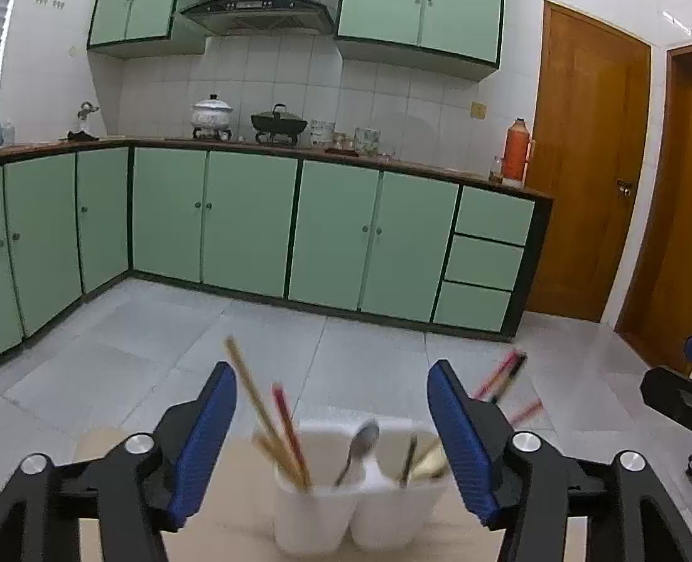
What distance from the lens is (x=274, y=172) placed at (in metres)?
1.698

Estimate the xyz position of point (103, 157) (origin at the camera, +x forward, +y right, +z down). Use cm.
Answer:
(151.2, -115.8, -58.4)

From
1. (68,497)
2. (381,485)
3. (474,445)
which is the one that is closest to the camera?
(68,497)

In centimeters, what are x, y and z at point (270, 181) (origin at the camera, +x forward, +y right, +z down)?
(171.2, -34.8, -45.7)

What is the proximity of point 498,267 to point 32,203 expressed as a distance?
2.042m

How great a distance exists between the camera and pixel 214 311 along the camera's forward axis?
1.792 meters

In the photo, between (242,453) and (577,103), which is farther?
(577,103)

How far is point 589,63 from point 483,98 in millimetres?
807

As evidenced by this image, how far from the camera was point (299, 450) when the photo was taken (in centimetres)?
23.3

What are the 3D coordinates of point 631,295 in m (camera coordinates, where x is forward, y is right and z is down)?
(2.095, 1.949, 0.118)

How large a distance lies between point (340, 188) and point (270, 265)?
1.678 feet

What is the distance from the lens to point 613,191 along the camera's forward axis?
202.3cm

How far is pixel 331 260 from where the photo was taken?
182.0cm

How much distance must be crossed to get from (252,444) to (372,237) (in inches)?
55.25

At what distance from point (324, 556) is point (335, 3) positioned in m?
2.422

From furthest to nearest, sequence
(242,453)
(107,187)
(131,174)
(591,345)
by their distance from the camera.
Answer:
(591,345) > (131,174) > (107,187) > (242,453)

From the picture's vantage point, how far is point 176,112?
2132 millimetres

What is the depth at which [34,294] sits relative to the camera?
116.7 centimetres

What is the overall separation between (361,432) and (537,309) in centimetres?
242.8

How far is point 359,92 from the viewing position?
6.602 feet

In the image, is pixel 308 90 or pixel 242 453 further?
pixel 308 90

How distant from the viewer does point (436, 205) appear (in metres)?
1.670

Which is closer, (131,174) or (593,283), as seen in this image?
(131,174)
